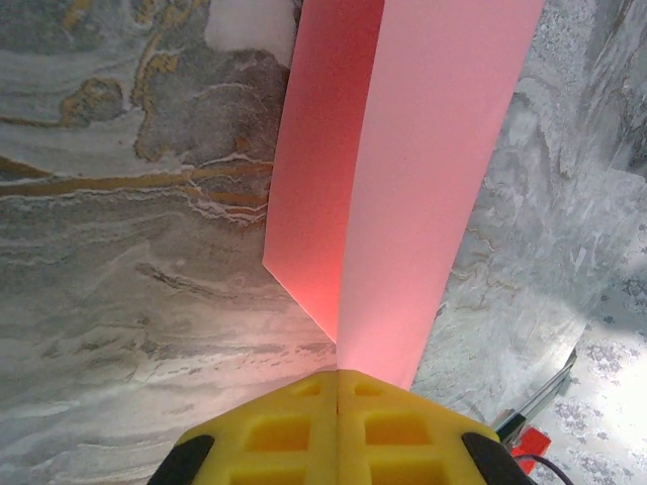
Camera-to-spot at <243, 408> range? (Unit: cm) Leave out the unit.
7.2
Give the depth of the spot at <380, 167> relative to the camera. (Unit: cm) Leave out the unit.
8.2
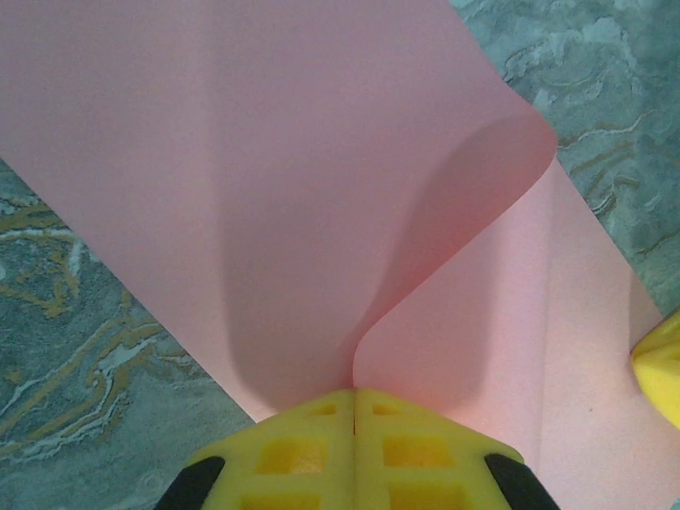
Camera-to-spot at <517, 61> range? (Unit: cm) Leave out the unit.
10.6
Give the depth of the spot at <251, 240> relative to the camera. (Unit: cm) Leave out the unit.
9.0
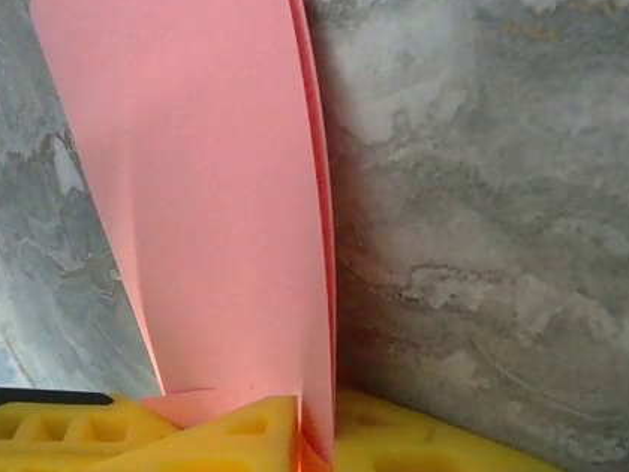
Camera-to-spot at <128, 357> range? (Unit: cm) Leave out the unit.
17.8
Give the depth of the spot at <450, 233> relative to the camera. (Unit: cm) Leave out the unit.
7.0
